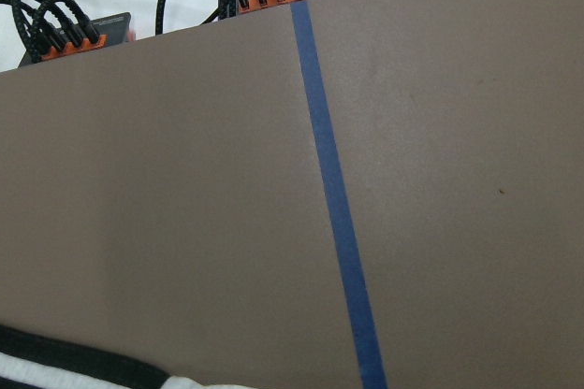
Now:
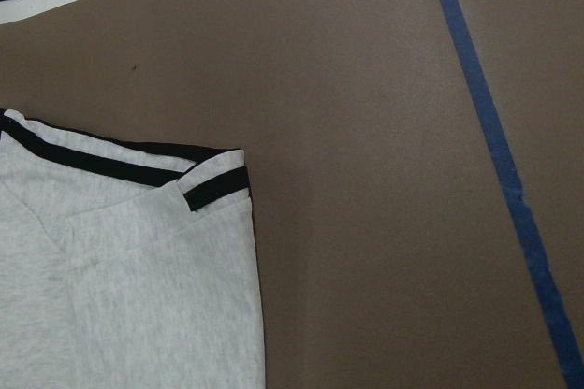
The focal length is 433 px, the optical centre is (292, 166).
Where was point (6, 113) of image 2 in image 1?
out of view
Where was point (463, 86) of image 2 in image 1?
[337, 266]
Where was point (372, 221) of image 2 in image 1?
out of view
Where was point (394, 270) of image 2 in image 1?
out of view
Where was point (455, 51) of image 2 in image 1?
[331, 217]
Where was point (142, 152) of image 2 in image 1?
out of view
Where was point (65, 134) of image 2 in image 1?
out of view
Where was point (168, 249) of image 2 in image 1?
out of view
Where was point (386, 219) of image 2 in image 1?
out of view
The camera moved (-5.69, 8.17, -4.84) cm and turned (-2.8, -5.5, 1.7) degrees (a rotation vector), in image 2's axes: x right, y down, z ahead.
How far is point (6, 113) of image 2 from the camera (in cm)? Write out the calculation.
In image 1: out of view, so can't triangulate
Depth ≈ 29.9 cm
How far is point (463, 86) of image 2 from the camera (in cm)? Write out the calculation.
In image 1: (337, 266)
Lens distortion: small
With the camera's turn undone = (337, 266) rotated by (2.8, 5.5, -1.7) degrees = (382, 243)
Disparity in y = 243 − 86 = 157 px
Pixels from centre = 243 − 166 = 77 px
Depth = (focal length × move down − pixels from centre × move ahead) ÷ disparity = (433 × 8.17 − 77 × (-4.84)) ÷ 157 = (3537.61 − (-372.68)) ÷ 157 = 3910.29 ÷ 157 = 24.9 cm
